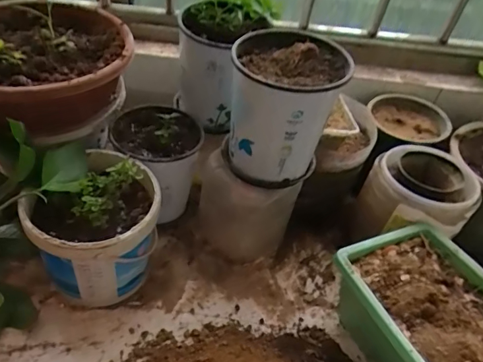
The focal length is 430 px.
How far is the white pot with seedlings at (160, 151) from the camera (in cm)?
79.5
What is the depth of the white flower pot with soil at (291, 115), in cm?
64.0
